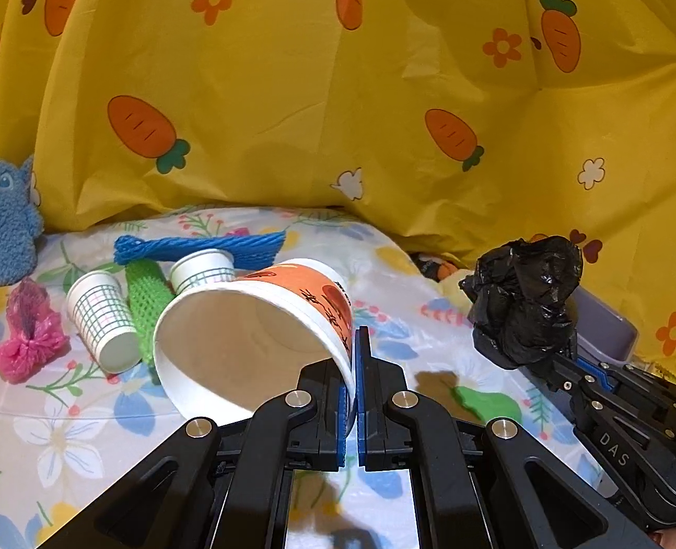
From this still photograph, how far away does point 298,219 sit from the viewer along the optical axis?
1.645 feet

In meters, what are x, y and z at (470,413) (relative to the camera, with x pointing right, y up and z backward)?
(0.126, -0.136, -0.269)

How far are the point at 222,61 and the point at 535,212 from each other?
640mm

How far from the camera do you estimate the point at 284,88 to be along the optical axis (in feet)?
1.20

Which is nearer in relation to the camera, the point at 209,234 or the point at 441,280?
the point at 209,234

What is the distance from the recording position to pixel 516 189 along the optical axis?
0.60 m

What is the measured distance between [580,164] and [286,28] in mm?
571

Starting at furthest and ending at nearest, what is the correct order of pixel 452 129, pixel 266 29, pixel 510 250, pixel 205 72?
pixel 452 129 > pixel 205 72 > pixel 266 29 > pixel 510 250

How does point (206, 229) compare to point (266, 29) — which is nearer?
point (266, 29)

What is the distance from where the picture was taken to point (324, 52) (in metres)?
0.34

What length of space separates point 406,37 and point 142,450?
66.1 centimetres

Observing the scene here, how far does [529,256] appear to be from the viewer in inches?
5.56

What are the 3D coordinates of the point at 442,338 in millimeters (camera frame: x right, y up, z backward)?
(123, -76, -357)

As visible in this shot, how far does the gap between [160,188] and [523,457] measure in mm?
556

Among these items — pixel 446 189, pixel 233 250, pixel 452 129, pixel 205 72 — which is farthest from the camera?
pixel 446 189

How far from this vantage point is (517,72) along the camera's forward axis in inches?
18.26

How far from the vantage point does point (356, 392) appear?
3.66 inches

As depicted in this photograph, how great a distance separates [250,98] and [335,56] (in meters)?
0.13

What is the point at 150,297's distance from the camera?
0.811 ft

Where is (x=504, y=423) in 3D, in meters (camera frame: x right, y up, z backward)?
(0.041, -0.038, -0.066)

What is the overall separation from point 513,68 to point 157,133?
25.77 inches

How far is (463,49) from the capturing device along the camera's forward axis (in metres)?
0.45

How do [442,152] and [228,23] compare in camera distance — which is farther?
[442,152]
